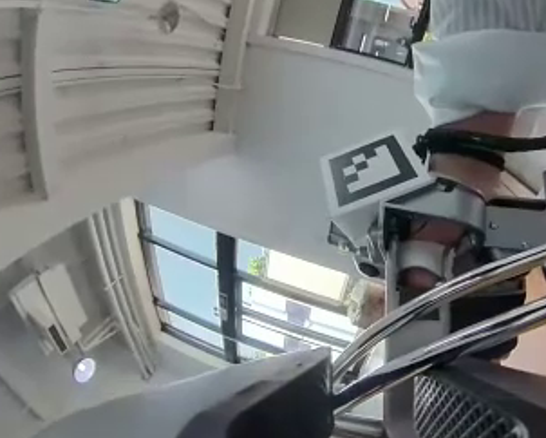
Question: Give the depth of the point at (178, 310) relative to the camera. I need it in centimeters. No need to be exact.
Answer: 569 cm

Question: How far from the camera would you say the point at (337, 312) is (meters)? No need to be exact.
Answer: 4.07 m

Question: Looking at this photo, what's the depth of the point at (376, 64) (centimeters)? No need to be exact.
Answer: 222 cm

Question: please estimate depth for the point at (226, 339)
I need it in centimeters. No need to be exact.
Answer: 542 cm

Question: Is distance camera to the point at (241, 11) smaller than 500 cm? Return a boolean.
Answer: True

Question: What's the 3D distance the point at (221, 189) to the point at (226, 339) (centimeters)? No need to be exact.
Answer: 332 cm

